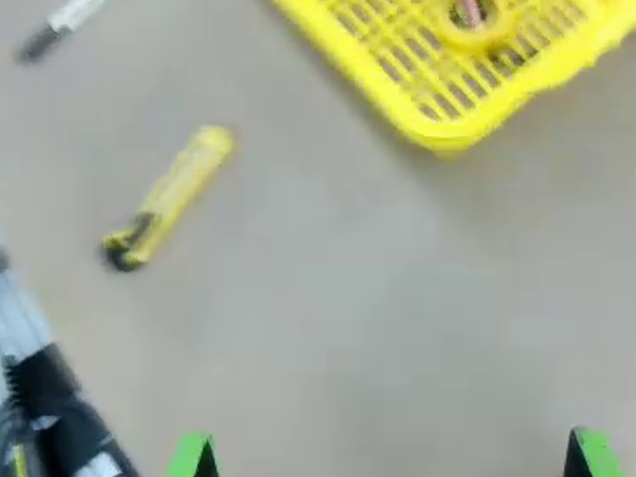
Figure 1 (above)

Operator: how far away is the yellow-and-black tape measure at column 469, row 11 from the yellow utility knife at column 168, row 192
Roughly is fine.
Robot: 11 inches
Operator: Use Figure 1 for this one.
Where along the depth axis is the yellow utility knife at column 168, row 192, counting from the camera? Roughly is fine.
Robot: 20 inches
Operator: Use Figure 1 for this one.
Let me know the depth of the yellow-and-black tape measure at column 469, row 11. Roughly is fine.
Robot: 18 inches
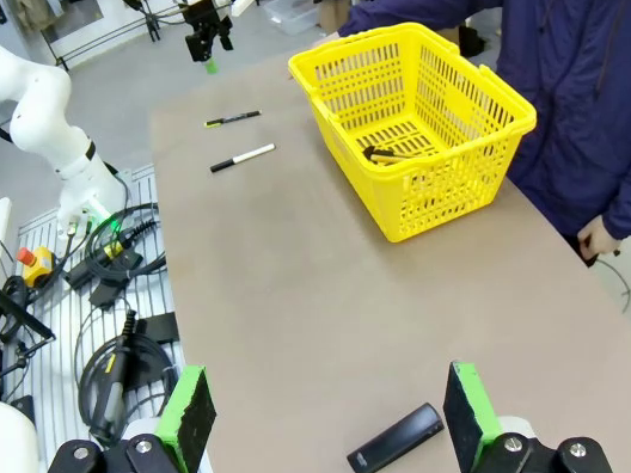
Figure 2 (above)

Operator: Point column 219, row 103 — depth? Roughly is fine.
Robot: 40 inches
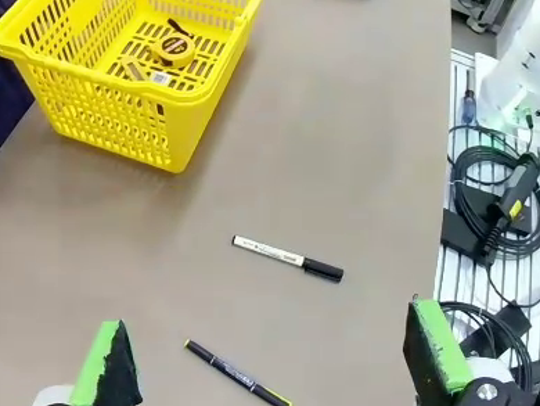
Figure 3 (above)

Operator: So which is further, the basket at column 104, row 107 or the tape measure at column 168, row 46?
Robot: the tape measure
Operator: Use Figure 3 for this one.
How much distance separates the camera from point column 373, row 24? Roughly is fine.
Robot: 34 inches
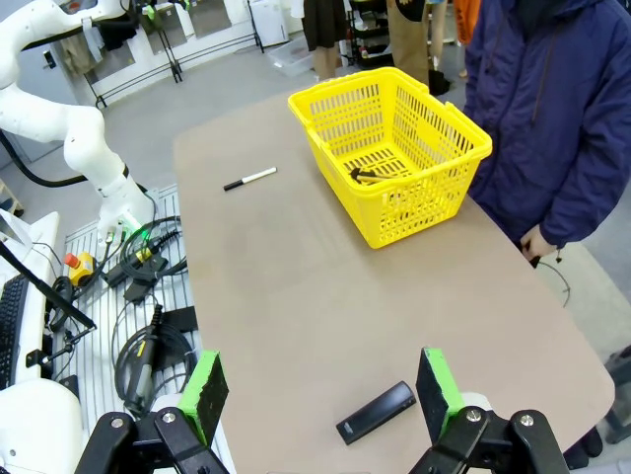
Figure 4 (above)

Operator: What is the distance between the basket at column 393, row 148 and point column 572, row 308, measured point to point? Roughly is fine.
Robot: 52 inches
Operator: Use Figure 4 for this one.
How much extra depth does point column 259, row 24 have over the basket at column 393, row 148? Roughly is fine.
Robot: 108 inches
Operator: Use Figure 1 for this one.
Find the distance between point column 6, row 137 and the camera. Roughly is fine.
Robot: 22 inches
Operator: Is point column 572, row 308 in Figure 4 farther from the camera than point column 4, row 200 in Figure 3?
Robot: yes
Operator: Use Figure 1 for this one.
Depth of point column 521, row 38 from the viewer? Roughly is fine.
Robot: 18 inches
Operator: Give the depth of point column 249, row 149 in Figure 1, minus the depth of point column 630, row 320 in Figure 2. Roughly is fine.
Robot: -34 inches
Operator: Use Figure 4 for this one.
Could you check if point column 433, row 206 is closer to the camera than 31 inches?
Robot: yes
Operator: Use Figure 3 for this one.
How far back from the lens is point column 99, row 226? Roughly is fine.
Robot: 23 inches
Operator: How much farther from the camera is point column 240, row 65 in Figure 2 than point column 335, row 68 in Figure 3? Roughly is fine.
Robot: 87 inches
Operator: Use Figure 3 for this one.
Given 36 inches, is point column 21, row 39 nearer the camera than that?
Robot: yes
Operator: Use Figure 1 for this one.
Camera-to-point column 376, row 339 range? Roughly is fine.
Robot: 18 inches
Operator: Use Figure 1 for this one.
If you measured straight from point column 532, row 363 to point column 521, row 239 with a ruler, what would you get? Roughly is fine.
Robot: 4 inches
